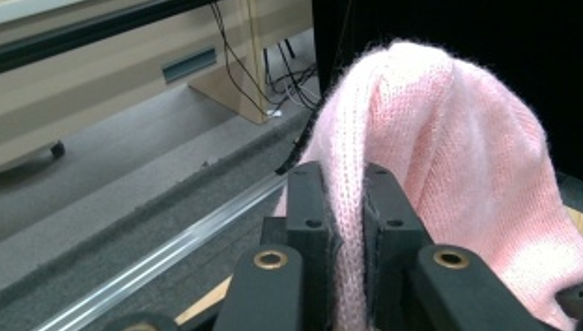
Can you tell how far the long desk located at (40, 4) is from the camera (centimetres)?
roughly 98.7 cm
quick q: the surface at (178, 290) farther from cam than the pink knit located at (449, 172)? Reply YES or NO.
YES
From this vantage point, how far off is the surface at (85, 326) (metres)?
roughly 1.065 m
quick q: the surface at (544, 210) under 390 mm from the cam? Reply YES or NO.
YES
